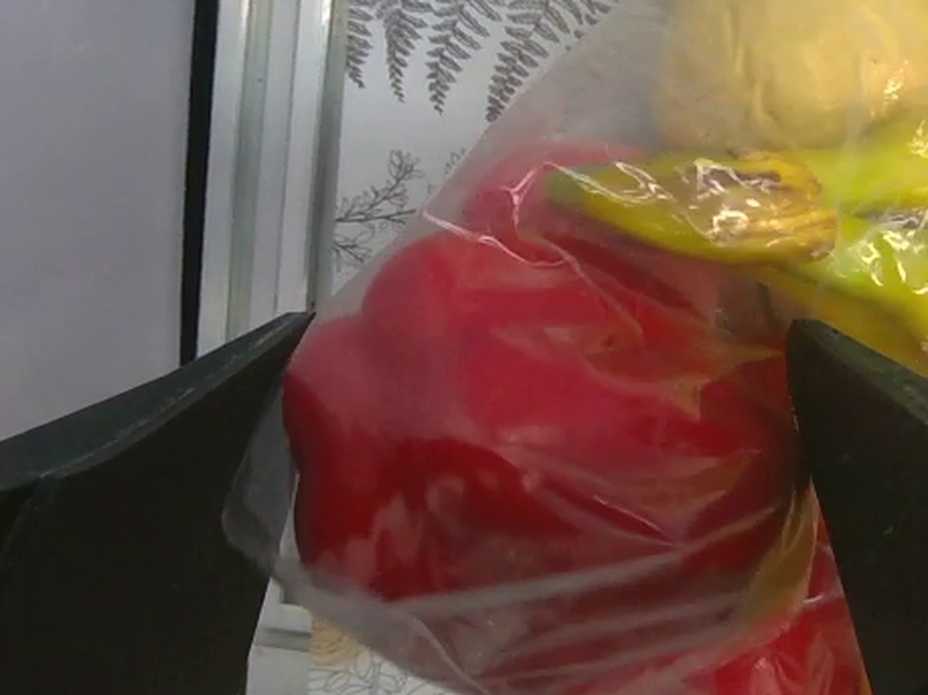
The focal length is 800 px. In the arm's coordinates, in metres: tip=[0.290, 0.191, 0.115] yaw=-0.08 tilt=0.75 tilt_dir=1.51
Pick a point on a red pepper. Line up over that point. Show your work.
Red pepper: pixel (546, 458)
Going straight down, the gripper lands at: (552, 334)
Gap right in the image ≈ 0.000 m
Gap up in the image ≈ -0.009 m
Image right, in the arm's axes = (cos(yaw), sin(yaw)) = (cos(-0.08), sin(-0.08)) = (0.997, -0.080)
Image up, in the arm's axes = (-sin(yaw), cos(yaw)) = (0.080, 0.997)
Move = gap right × image right + gap up × image up = 0.000 × (0.997, -0.080) + (-0.009) × (0.080, 0.997) = (-0.001, -0.009) m
New position = tip + move = (0.290, 0.191) + (-0.001, -0.009) = (0.289, 0.182) m
Length of the move = √((-0.001)² + (-0.009)²) = 0.009 m
Lined up already (within 0.02 m)? 0.009 < 0.02, so yes
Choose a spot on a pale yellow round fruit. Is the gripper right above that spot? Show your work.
Pale yellow round fruit: pixel (811, 19)
Going straight down, the gripper lands at: (552, 334)
Gap right in the image ≈ 0.058 m
Gap up in the image ≈ 0.064 m
Image right, in the arm's axes = (cos(yaw), sin(yaw)) = (cos(-0.08), sin(-0.08)) = (0.997, -0.080)
Image up, in the arm's axes = (-sin(yaw), cos(yaw)) = (0.080, 0.997)
Move = gap right × image right + gap up × image up = 0.058 × (0.997, -0.080) + 0.064 × (0.080, 0.997) = (0.063, 0.059) m
New position = tip + move = (0.290, 0.191) + (0.063, 0.059) = (0.353, 0.250) m
Length of the move = √(0.063² + 0.059²) = 0.086 m
Lined up (within 0.02 m)? 0.086 ≥ 0.02, so no
